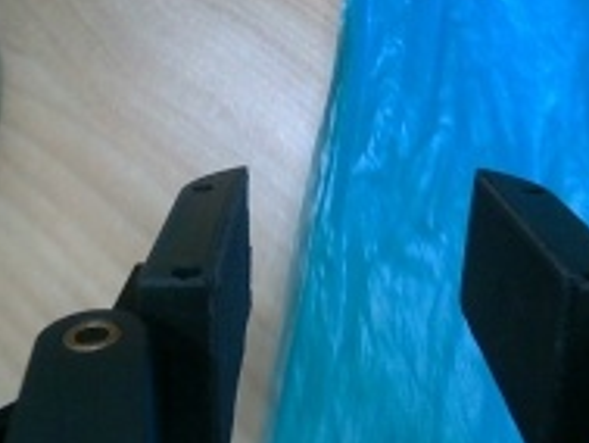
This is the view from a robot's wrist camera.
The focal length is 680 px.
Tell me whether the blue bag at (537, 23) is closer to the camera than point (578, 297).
no
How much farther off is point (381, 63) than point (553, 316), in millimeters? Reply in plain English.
I'd say 115 millimetres.
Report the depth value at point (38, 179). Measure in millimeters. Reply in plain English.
175 millimetres.
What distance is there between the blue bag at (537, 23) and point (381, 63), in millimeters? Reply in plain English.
I get 48 millimetres.
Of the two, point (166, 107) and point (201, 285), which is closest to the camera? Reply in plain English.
It looks like point (201, 285) is nearer.
